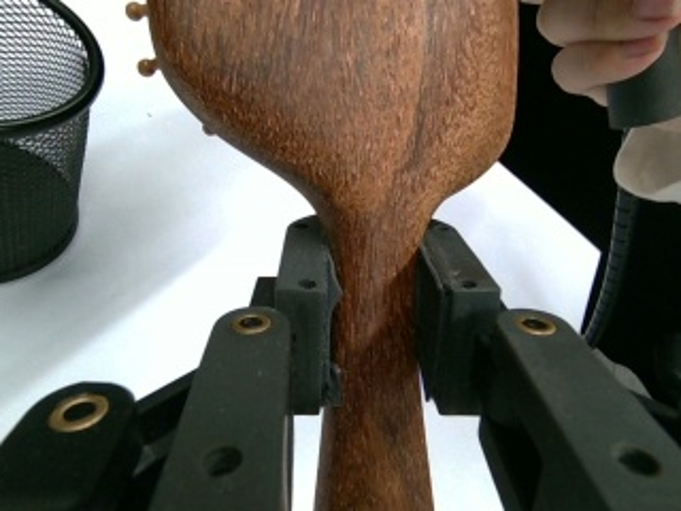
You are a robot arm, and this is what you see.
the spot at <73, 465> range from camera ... 2.0 inches
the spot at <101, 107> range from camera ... 11.3 inches
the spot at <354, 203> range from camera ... 3.7 inches
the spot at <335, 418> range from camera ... 3.6 inches
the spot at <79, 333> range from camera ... 8.3 inches
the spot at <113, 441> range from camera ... 2.1 inches
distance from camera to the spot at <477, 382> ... 3.2 inches
